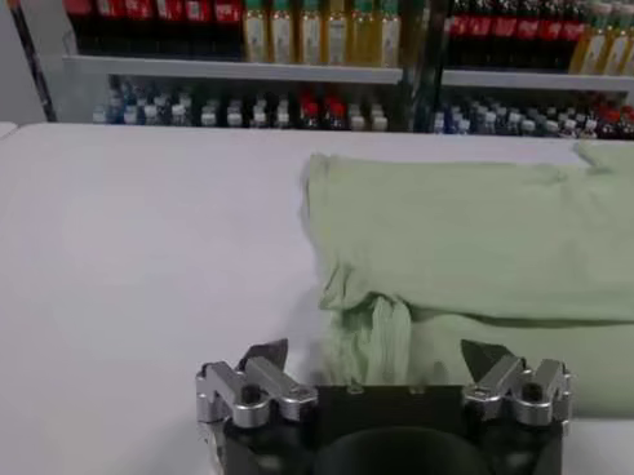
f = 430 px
Seen from the camera, the shirt located at (532, 247) lies at a depth of 35.5 cm.
Seen from the camera, of the point at (504, 309) and the point at (358, 376) the further one is the point at (504, 309).
Straight-line distance, the point at (394, 327) to the shirt located at (532, 247): 16.7 cm.
